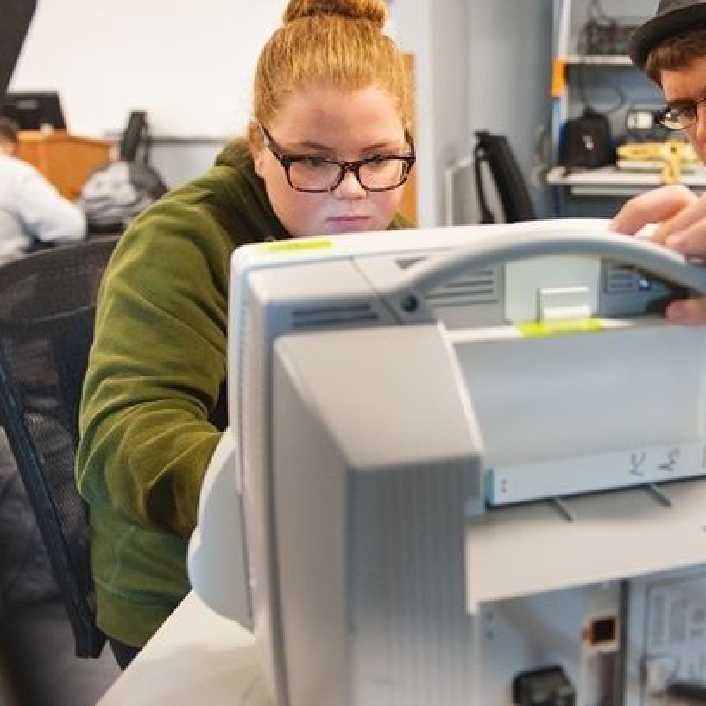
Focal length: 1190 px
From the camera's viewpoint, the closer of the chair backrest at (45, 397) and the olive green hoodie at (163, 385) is the olive green hoodie.
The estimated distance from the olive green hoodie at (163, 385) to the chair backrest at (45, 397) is 0.34m.
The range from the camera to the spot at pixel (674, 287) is 0.87m.
